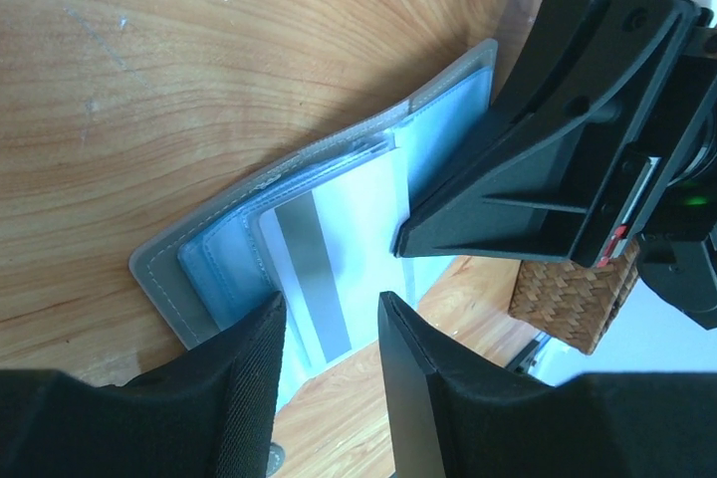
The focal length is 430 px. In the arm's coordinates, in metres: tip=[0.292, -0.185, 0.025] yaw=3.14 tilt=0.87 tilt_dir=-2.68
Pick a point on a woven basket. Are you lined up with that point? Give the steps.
Woven basket: pixel (568, 298)
Where the gripper would land if lowered vertically: (310, 285)
Offset right in the picture: about 0.273 m
Offset up in the picture: about -0.135 m
Picture right, in the arm's axes = (cos(yaw), sin(yaw)) = (cos(3.14), sin(3.14)) = (-1.000, 0.002)
Picture up, in the arm's axes = (-sin(yaw), cos(yaw)) = (-0.002, -1.000)
Move = offset right * picture right + offset up * picture up = 0.273 * (-1.000, 0.002) + (-0.135) * (-0.002, -1.000) = (-0.273, 0.136) m
Target = tip + move = (0.292, -0.185) + (-0.273, 0.136) = (0.019, -0.049) m
Distance to move = sqrt((-0.273)^2 + 0.136^2) = 0.305 m
Lined up (within 0.02 m)? 0.305 >= 0.02, so no
